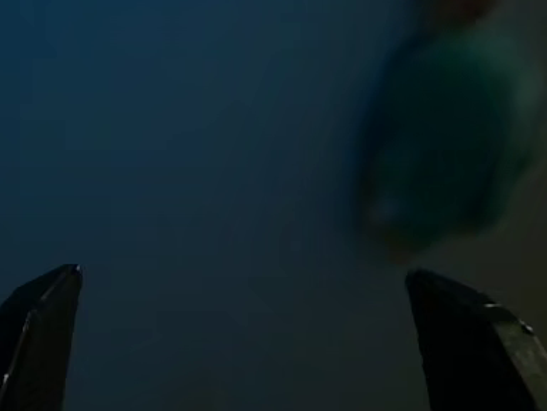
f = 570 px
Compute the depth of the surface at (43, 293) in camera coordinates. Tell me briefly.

It's 3.4 in away.

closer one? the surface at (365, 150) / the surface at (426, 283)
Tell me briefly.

That's the surface at (426, 283).

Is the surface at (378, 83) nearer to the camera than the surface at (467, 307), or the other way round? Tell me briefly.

Pretty sure it's the surface at (467, 307).

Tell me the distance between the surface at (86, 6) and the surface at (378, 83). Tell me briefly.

roughly 6.4 in

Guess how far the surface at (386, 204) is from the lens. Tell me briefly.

Around 13.6 in.

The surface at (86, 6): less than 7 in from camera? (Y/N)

N

